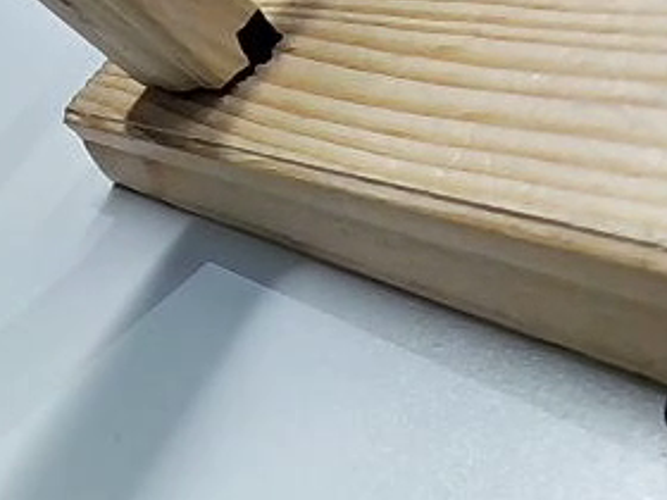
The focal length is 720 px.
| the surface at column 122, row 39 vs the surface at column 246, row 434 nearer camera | the surface at column 246, row 434 |
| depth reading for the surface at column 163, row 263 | 18.5 centimeters |
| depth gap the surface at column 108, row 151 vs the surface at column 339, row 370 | 7.2 centimeters |
